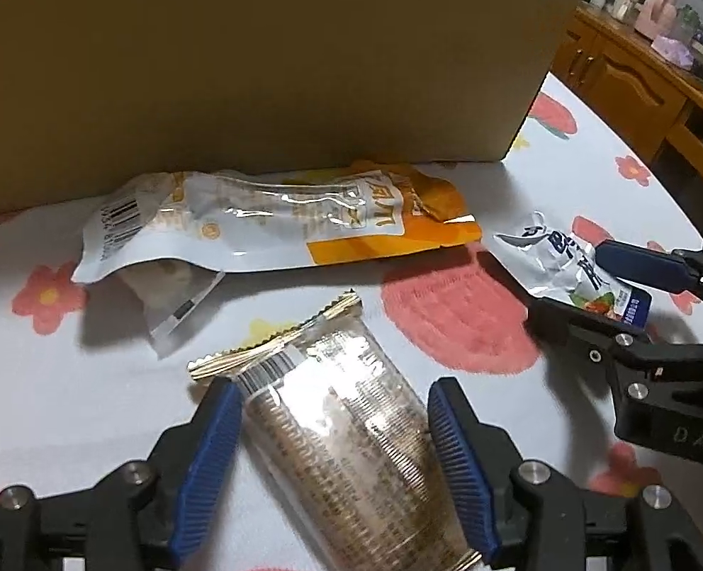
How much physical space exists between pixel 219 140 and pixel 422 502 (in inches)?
6.25

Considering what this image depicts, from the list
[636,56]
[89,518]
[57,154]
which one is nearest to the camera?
[89,518]

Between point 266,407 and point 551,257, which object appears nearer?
point 266,407

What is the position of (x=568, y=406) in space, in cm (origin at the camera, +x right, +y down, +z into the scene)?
(8.9, 5.0, 15.8)

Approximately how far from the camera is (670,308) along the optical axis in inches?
8.09

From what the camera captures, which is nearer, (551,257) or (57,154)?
(57,154)

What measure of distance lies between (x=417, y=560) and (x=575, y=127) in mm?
334

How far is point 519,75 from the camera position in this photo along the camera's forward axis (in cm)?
19.0

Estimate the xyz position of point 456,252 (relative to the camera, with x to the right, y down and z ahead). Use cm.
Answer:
(4.8, -1.5, 19.5)

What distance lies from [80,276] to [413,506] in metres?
0.128

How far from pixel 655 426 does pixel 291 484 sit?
11.3cm

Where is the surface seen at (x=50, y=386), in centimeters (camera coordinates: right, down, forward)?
(-10.4, 3.6, 12.2)

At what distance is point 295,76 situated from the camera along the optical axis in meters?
0.159

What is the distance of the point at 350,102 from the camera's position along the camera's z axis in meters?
0.180

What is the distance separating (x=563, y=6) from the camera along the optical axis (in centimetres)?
15.8

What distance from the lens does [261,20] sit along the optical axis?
0.134 metres

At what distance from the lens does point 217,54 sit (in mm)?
140

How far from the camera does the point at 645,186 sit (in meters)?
0.274

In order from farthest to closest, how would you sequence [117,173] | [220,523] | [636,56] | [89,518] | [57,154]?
[636,56] > [117,173] > [57,154] > [220,523] > [89,518]

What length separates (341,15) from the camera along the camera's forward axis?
0.463 feet

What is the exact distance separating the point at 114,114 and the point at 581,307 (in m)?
0.212

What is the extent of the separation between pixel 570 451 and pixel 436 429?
7.8cm

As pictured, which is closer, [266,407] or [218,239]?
[266,407]
